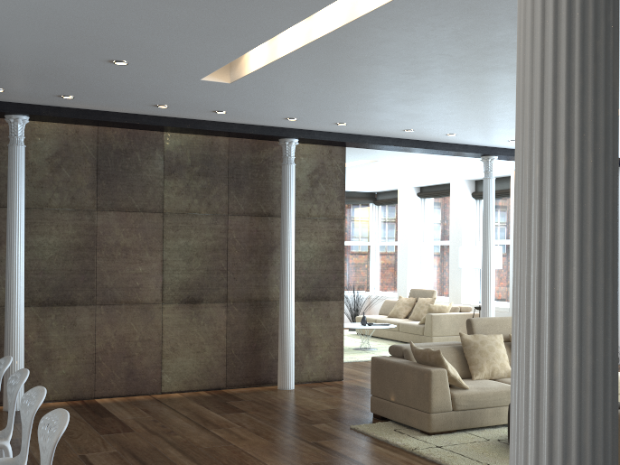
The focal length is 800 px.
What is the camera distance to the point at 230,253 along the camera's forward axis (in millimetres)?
9249

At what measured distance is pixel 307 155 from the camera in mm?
9722

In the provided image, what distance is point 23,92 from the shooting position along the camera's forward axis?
24.1 feet

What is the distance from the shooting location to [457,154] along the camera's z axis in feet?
34.4

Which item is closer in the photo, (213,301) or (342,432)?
(342,432)

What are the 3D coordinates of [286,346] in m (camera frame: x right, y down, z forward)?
(-0.27, 1.31, 9.21)

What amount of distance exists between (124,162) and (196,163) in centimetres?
81

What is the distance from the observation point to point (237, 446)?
255 inches

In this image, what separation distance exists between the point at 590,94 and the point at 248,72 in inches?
212

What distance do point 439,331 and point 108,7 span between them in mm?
9612

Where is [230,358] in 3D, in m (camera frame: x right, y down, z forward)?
(-0.91, 1.46, 9.23)

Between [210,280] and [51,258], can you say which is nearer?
[51,258]

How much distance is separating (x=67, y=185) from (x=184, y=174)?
4.18ft

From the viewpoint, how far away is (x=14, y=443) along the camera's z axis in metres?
6.54

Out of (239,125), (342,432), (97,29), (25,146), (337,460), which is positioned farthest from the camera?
(239,125)

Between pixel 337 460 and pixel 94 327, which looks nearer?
pixel 337 460

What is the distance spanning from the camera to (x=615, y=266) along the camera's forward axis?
1.26 metres

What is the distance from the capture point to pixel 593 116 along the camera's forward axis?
4.04ft

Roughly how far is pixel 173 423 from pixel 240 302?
224cm

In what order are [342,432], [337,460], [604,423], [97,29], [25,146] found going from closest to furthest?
1. [604,423]
2. [97,29]
3. [337,460]
4. [342,432]
5. [25,146]

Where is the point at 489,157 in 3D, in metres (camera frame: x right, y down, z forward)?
(2.38, -0.99, 10.57)

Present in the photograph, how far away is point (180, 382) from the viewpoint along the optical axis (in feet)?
29.4

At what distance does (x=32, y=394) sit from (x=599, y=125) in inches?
149
